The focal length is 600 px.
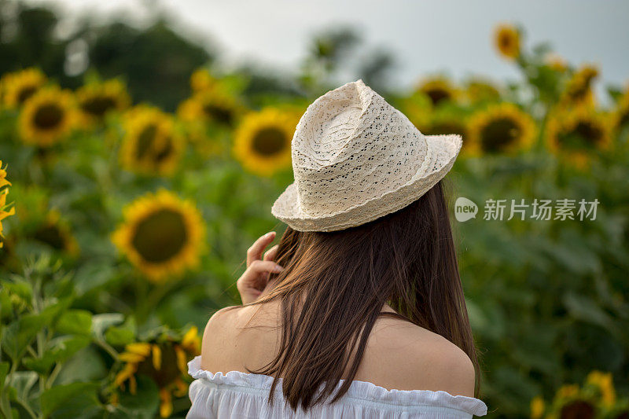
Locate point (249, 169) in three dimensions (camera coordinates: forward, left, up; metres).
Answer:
(2.99, 0.32, 0.20)

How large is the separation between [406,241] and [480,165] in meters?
1.81

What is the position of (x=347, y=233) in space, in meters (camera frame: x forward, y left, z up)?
(1.11, -0.06, -0.04)

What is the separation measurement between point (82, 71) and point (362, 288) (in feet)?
23.0

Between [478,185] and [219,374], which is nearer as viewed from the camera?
[219,374]

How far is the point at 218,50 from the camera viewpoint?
11.7 metres

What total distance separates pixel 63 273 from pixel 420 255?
1.11 meters

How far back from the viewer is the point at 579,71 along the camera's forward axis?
259 cm

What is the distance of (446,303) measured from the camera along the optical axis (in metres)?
1.16

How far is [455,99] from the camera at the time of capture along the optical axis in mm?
3398

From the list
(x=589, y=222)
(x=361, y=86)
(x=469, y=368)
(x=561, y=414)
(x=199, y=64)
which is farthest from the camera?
(x=199, y=64)

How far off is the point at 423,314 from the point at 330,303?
8.9 inches

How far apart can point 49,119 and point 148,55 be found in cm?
958

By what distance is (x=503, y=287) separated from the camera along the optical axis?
2.57m

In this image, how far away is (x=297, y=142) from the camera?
1.11m

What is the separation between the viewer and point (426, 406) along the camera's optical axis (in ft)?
3.14

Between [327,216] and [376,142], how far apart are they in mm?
153

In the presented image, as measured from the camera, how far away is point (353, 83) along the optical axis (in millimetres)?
1169

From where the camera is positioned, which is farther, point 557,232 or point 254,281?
point 557,232

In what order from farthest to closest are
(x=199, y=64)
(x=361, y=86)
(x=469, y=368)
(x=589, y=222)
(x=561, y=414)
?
(x=199, y=64)
(x=589, y=222)
(x=561, y=414)
(x=361, y=86)
(x=469, y=368)

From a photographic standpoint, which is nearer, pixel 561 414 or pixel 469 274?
pixel 561 414

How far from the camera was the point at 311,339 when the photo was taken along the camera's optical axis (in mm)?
1009

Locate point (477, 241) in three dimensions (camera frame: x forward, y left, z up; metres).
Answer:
(2.34, -0.63, -0.12)
